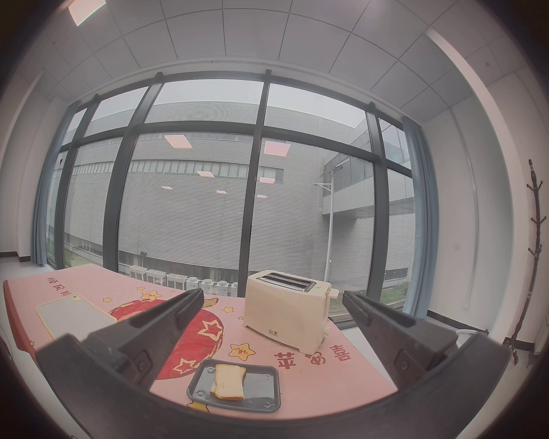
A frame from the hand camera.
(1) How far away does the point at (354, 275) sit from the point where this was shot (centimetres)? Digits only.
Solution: 147
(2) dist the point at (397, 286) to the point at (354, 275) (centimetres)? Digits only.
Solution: 83
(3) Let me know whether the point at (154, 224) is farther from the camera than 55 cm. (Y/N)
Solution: Y.
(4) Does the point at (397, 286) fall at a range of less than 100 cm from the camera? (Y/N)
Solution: N.
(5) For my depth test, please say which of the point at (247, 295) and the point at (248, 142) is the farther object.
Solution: point at (248, 142)
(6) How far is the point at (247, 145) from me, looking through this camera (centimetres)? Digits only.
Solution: 139
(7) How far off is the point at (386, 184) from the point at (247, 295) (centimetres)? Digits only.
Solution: 181
